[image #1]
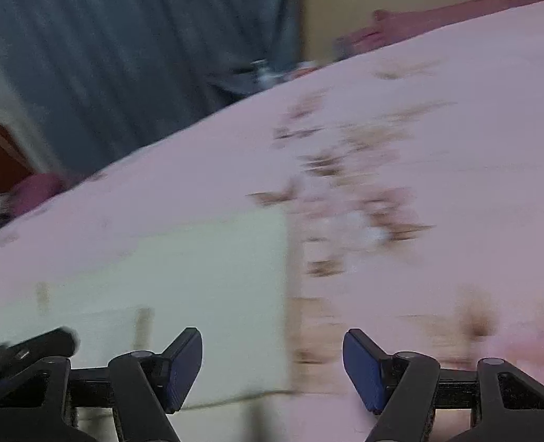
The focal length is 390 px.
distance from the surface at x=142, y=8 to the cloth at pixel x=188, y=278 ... 137.9cm
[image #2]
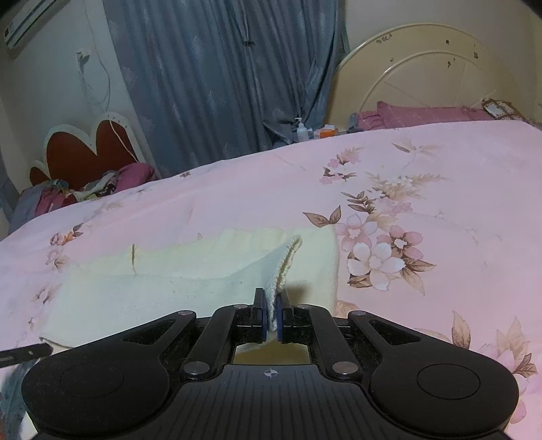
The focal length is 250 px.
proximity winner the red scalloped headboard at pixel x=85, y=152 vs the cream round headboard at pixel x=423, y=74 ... The cream round headboard
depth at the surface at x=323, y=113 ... 134.3cm
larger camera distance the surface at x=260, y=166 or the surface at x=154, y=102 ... The surface at x=154, y=102
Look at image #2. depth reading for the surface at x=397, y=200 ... 30.0cm
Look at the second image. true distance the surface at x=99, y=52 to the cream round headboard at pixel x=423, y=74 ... 217.3cm
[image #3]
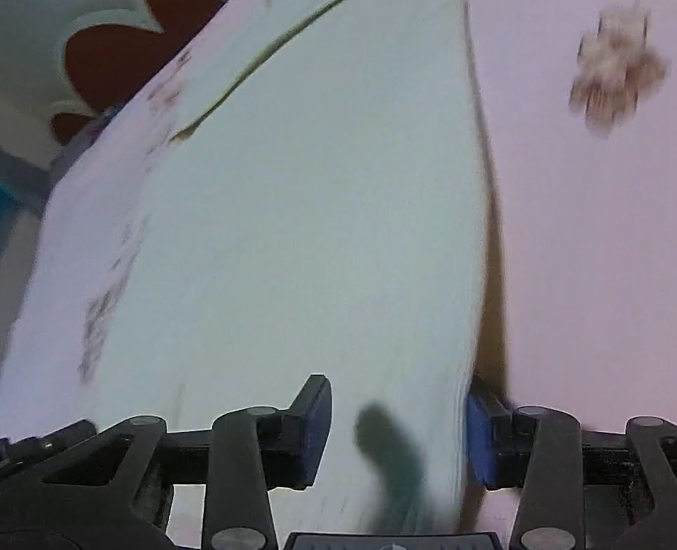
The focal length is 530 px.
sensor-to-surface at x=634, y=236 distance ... 15.6cm
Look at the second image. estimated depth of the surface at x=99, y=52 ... 109.2cm
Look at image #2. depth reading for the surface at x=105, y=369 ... 4.7cm
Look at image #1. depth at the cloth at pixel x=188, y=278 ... 31.5cm
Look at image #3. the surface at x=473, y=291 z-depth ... 19.3cm
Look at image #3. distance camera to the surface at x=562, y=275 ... 17.3cm
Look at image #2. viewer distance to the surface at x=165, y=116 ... 137.3cm
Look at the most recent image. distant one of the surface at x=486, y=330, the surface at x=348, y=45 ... The surface at x=348, y=45
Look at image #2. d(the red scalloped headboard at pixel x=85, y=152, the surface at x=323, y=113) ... 175.9cm
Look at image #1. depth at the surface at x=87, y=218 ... 46.5cm
